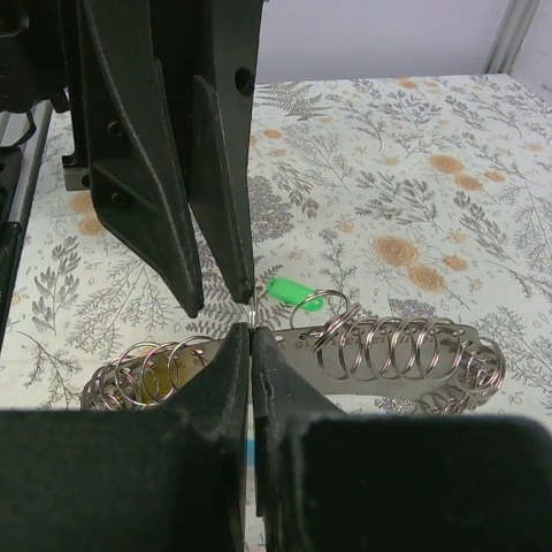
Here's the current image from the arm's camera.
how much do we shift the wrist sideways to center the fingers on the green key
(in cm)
2.7 to the right

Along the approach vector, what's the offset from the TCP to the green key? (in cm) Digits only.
15.2

